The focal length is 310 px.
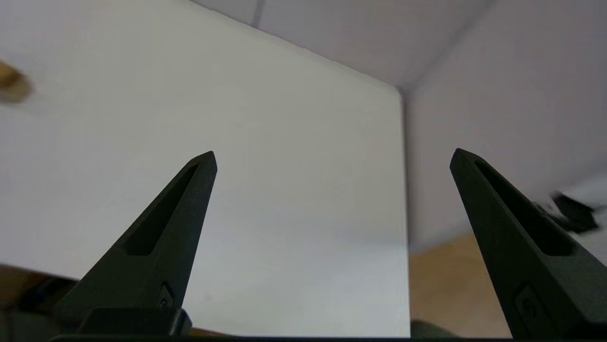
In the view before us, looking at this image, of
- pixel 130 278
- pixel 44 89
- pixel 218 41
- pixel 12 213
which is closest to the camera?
pixel 130 278

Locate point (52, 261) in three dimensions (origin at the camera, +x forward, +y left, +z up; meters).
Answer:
(0.338, 0.280, -0.099)

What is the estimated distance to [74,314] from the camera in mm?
63

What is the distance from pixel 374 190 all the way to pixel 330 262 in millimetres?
170

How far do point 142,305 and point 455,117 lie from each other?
0.567 m

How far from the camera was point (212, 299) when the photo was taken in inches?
14.84

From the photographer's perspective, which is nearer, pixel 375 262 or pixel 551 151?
pixel 551 151

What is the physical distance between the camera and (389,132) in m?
0.664

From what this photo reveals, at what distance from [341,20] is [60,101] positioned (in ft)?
1.602

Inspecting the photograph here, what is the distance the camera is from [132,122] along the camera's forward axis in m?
0.457

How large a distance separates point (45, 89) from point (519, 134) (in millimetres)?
660

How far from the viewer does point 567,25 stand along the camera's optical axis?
1.279 ft

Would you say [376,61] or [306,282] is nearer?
[306,282]

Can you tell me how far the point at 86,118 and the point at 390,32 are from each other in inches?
21.45

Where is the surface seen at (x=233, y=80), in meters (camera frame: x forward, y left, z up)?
(0.575, 0.134, 0.175)

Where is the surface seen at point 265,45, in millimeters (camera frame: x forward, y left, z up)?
(661, 84, 277)

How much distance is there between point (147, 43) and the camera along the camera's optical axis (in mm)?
545

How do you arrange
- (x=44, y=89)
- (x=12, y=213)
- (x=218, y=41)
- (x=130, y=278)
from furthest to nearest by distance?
1. (x=218, y=41)
2. (x=44, y=89)
3. (x=12, y=213)
4. (x=130, y=278)

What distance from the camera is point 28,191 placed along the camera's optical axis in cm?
36.4

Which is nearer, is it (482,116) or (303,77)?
(482,116)

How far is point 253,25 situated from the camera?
628 millimetres

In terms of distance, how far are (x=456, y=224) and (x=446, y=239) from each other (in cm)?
3.0

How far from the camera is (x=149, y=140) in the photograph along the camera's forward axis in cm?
45.3
